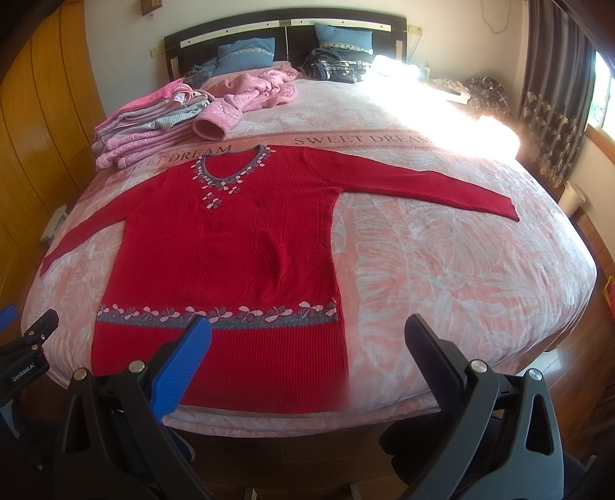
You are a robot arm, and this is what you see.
> How far does the surface at 118,334 lie from the point of view of this shot? Report lengths in centimeters.
roughly 25.5 cm
> Camera-to-surface at 211,259 range? Report lengths in centimeters.
roughly 34.4 cm
> How much farther away does the surface at 409,134 sit than the surface at 400,265? Report lengths in centimeters.
roughly 28.8 cm
> Identify the one closer to the camera: the surface at 378,304 or the surface at 265,389.
the surface at 265,389
> What's the distance from my viewpoint to the surface at 235,136? Report lengths in centimeters.
roughly 62.8 cm
> Report the point-to-point distance between the surface at 400,265 and the surface at 235,136. Report lengths in centimeters.
roughly 59.3 cm
